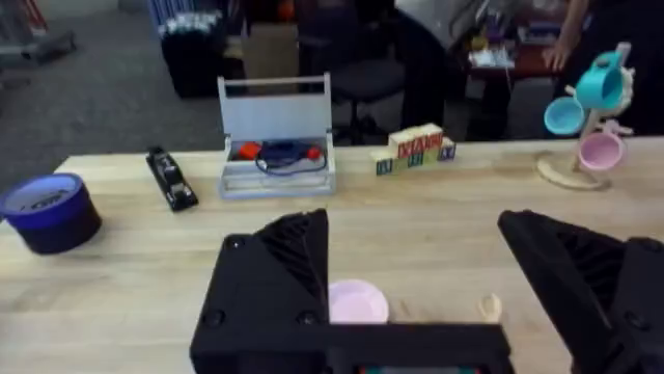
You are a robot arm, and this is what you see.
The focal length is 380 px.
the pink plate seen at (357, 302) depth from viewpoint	42.5 cm.
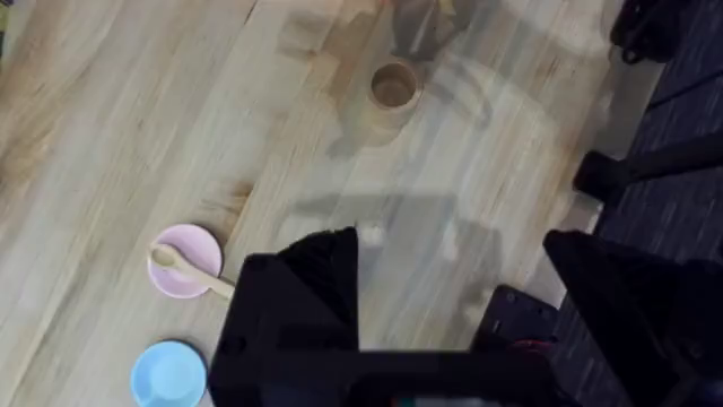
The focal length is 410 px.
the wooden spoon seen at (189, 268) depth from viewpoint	43.6 cm.
